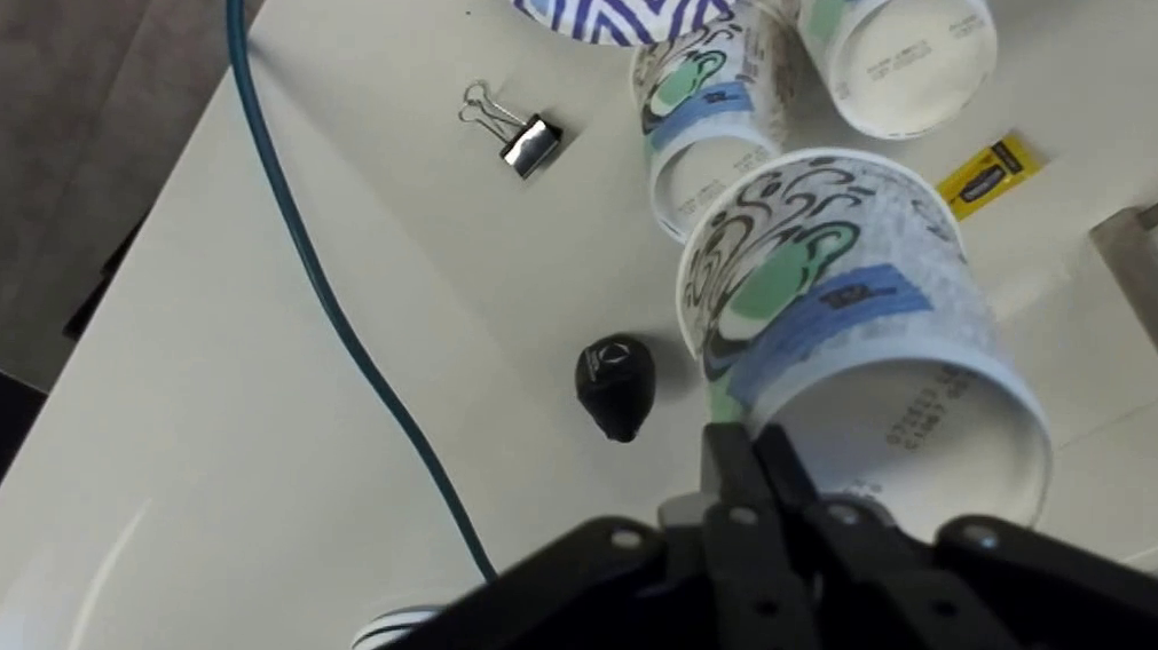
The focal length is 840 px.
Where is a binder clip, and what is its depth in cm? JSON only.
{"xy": [529, 135], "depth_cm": 46.7}
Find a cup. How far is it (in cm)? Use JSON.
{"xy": [835, 312], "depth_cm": 17.1}
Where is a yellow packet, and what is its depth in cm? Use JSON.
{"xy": [1002, 164], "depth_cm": 46.5}
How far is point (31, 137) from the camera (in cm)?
149.2
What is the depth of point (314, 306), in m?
0.585
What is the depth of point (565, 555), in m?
0.116
